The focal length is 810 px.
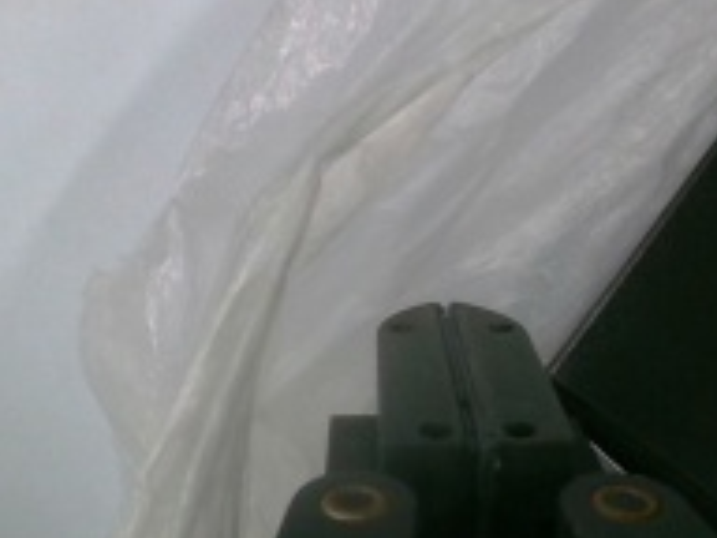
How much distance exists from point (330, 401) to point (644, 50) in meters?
0.098

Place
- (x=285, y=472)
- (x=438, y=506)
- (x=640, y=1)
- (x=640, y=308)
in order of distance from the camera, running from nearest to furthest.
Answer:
(x=438, y=506) < (x=640, y=308) < (x=285, y=472) < (x=640, y=1)

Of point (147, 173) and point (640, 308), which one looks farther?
point (147, 173)

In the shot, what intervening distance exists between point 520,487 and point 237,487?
0.085 m

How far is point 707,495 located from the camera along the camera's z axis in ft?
0.348

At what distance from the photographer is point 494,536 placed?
79 millimetres

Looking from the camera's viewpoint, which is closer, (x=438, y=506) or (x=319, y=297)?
(x=438, y=506)

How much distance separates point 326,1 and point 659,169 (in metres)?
0.081

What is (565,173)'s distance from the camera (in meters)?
0.166

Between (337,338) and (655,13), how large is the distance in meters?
0.096

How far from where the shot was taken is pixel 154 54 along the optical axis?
0.602 feet

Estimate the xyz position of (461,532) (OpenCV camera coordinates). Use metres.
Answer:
(0.010, 0.027, 0.080)

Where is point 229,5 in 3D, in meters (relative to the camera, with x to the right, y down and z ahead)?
(-0.029, -0.059, 0.186)

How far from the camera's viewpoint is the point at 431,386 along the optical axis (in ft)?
0.303

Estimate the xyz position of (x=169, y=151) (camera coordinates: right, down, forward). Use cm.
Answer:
(-4.0, -2.5, 17.7)

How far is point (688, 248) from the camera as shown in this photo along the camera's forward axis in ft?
0.409

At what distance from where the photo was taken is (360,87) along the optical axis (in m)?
0.175

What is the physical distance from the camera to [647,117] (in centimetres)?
16.7

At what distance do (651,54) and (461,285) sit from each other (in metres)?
0.064

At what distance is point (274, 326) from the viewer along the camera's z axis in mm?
161

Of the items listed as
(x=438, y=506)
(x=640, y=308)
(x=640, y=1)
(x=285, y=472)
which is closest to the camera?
(x=438, y=506)

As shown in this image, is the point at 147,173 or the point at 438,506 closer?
the point at 438,506
